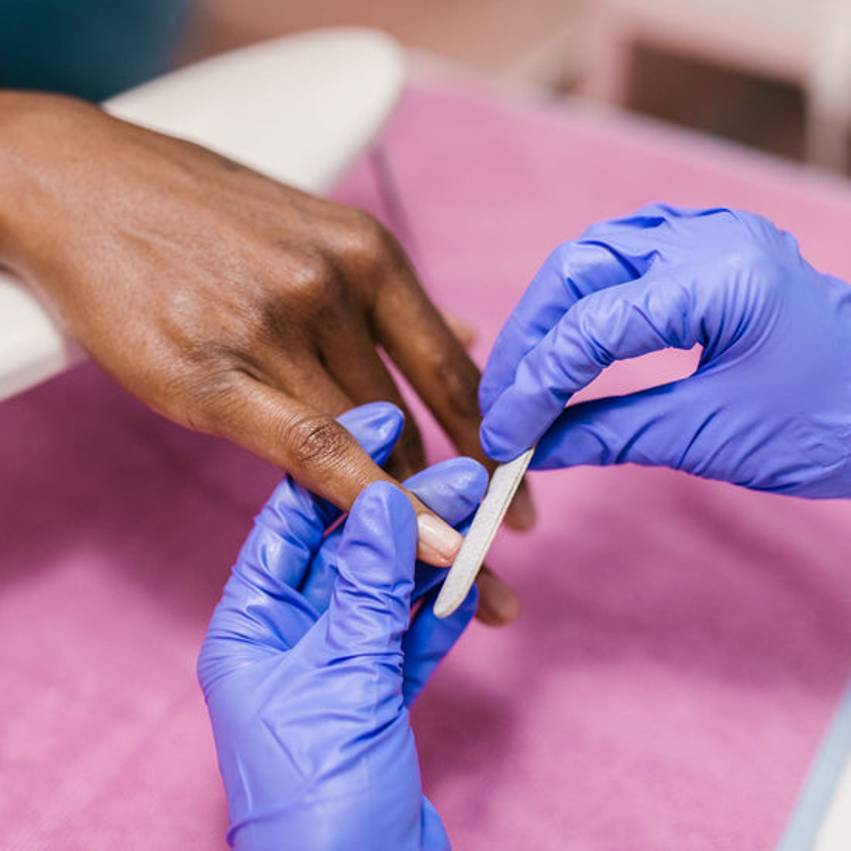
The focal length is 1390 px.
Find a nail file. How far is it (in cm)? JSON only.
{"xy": [481, 533], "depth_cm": 38.2}
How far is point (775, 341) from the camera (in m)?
0.385
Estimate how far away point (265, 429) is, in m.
0.393
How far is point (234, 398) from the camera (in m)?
0.397
